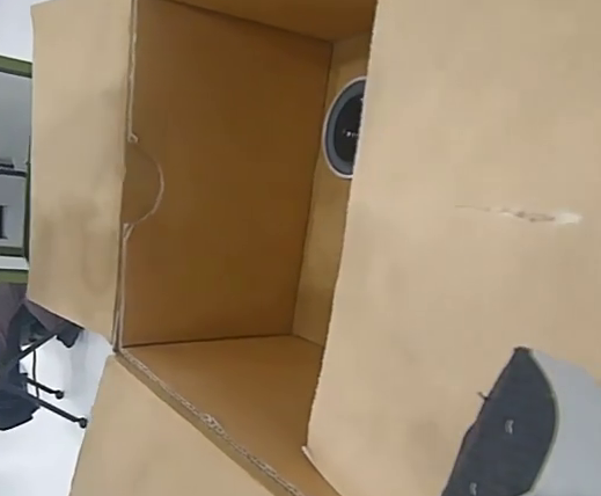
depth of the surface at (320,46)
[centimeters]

44.0

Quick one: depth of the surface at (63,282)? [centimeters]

39.8

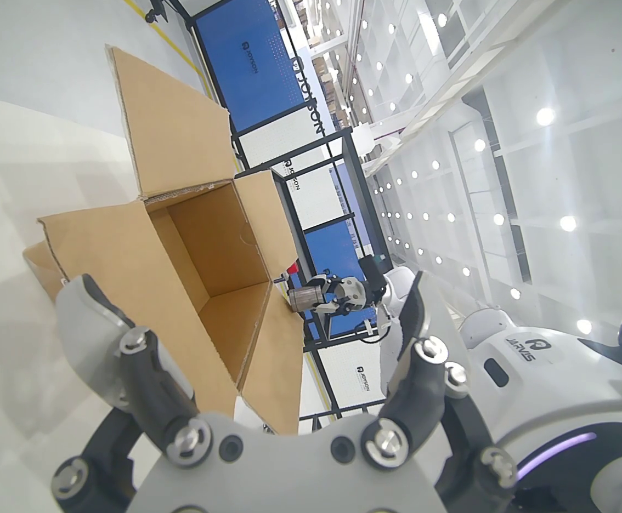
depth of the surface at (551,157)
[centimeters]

386.5

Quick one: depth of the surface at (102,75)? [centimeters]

133.5

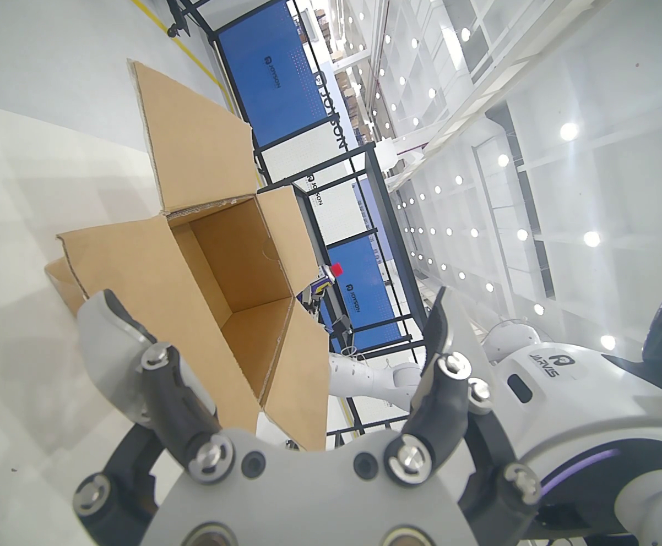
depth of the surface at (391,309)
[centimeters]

350.4

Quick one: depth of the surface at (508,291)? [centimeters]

528.9

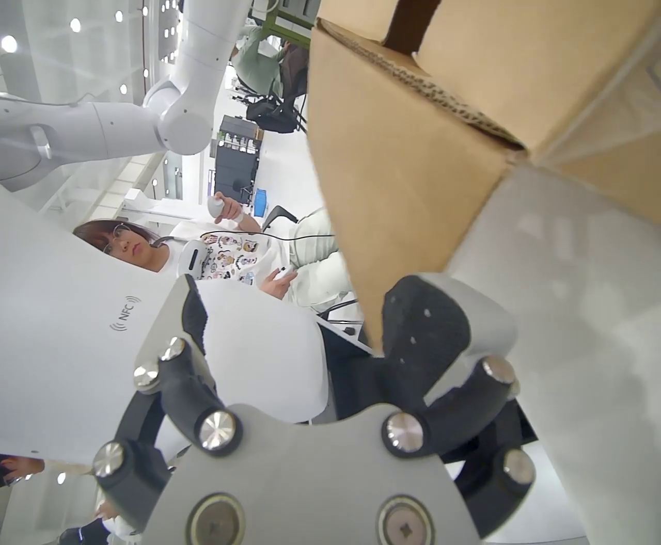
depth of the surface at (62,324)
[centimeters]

19.7

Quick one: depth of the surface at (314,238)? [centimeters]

86.2

